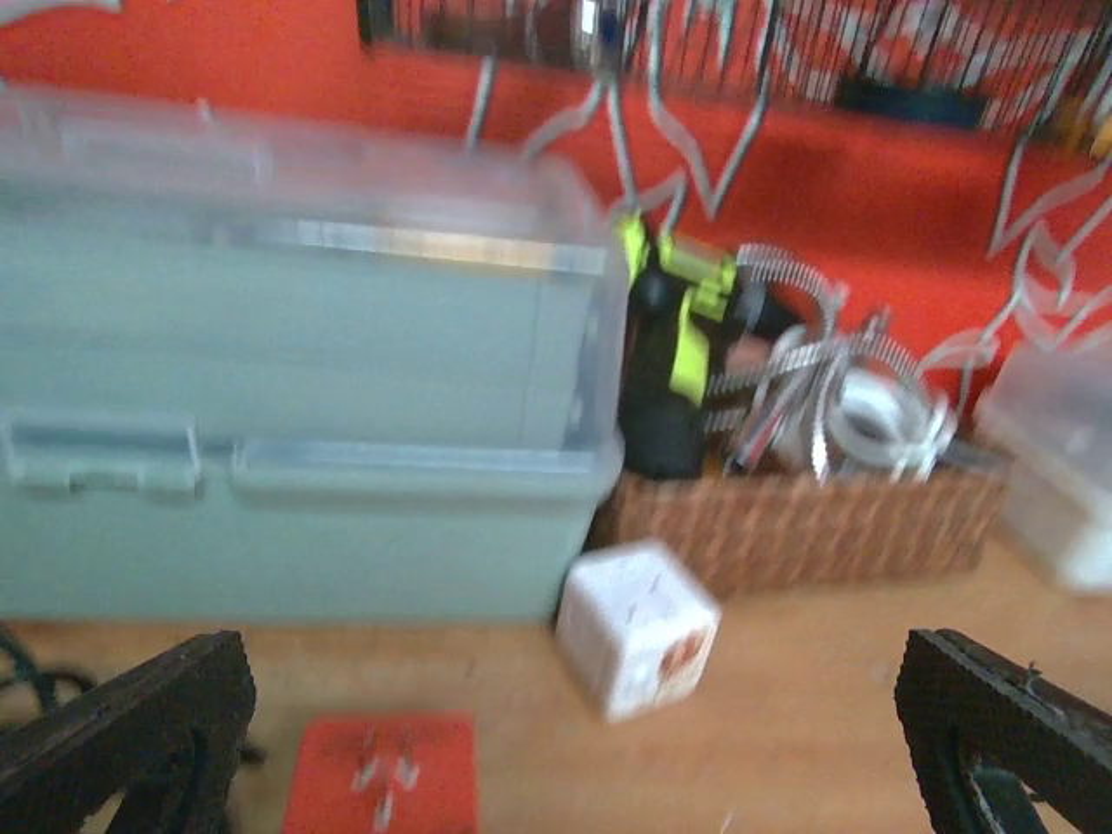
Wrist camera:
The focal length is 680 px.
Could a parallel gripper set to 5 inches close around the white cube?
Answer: Yes.
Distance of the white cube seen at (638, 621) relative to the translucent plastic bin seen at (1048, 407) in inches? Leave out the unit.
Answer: 14.7
